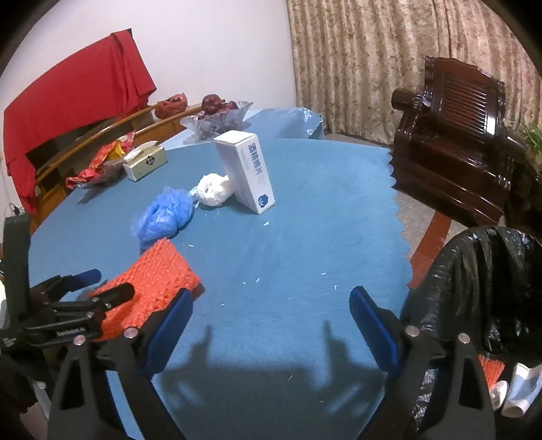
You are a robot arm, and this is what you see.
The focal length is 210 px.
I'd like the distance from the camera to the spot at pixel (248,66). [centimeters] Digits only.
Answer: 163.8
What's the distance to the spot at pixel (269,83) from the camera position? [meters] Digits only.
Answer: 1.893
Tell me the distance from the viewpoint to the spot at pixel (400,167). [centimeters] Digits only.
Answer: 103.2
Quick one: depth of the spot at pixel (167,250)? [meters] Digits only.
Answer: 0.218
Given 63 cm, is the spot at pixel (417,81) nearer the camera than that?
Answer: no
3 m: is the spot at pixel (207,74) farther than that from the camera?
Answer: no
